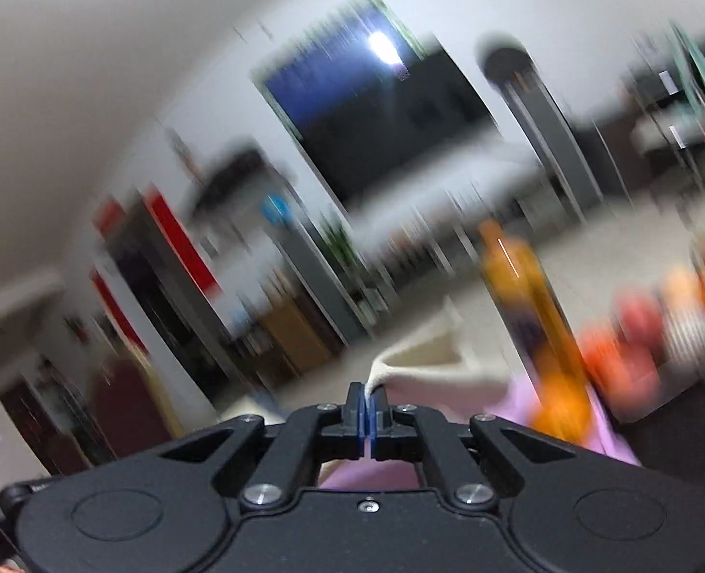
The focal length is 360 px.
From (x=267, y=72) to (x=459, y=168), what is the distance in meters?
1.617

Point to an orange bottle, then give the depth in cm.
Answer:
(538, 319), 44.1 cm

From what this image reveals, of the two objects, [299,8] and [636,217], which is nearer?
[636,217]

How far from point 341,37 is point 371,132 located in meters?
0.801

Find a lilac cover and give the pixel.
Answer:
(523,402)

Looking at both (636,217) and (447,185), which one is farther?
(447,185)

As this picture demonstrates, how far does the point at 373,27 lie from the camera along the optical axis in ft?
6.852

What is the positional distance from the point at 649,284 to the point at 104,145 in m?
3.969

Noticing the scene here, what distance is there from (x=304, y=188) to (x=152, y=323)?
7.471ft

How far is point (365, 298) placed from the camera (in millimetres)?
2582

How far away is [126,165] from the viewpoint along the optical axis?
2.876 metres

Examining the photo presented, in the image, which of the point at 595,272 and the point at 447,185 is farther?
the point at 447,185

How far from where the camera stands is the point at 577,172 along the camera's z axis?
1946mm

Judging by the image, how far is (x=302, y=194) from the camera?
2.588 meters

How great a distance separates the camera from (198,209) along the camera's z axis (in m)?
2.613

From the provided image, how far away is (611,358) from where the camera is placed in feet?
1.384

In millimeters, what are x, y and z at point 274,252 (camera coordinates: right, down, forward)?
(-605, -268, 2739)

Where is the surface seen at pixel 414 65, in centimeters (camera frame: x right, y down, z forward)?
(40.6, -152.8, 211.8)

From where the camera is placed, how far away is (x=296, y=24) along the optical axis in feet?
7.200
